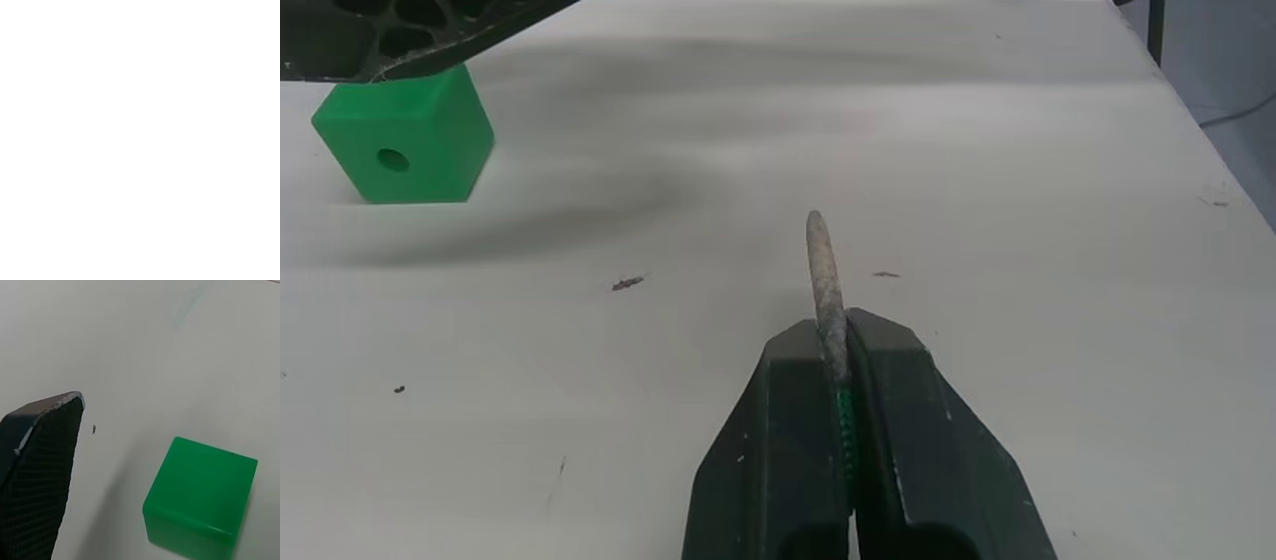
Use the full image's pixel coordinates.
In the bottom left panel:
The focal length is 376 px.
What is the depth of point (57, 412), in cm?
8.2
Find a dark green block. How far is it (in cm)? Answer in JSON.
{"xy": [201, 501], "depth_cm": 10.9}
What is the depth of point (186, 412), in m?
0.166
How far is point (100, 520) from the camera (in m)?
0.132
